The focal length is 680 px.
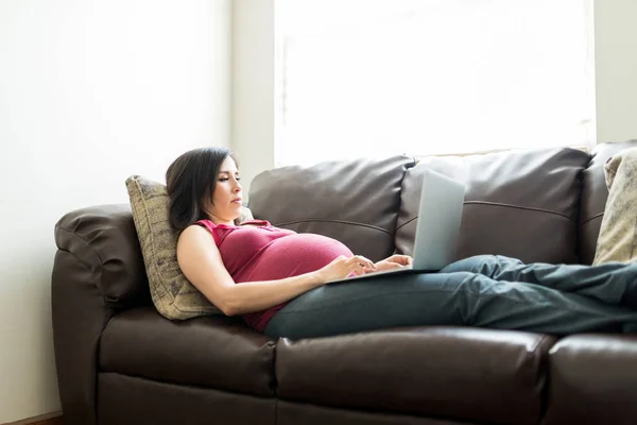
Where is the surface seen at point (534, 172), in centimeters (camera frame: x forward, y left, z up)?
(201, -64, 12)

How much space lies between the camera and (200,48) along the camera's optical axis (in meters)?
2.99

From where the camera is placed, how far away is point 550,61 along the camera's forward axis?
98.3 inches

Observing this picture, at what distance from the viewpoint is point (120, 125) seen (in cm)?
253

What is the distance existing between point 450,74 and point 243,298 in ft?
4.79

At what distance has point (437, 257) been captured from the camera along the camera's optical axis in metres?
1.61

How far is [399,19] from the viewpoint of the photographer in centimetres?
285

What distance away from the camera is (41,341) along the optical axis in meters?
2.17

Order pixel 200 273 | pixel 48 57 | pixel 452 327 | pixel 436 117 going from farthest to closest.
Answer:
1. pixel 436 117
2. pixel 48 57
3. pixel 200 273
4. pixel 452 327

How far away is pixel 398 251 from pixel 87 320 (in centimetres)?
95

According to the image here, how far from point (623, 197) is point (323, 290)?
0.77 metres

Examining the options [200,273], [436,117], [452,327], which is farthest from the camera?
[436,117]

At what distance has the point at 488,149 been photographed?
2.61 metres

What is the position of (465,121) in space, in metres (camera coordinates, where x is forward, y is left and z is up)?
(2.68, -0.58, 0.36)

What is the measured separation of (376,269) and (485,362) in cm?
50

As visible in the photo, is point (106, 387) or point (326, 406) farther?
point (106, 387)

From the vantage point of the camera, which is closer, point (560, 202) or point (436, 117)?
point (560, 202)

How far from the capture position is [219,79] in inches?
123

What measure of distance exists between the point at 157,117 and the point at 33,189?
69 cm

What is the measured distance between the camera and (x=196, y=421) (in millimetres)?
1658

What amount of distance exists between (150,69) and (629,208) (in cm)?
184

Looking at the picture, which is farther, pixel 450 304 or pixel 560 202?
pixel 560 202

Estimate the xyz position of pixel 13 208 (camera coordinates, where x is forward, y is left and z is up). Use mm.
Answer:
(2100, 937, 11)
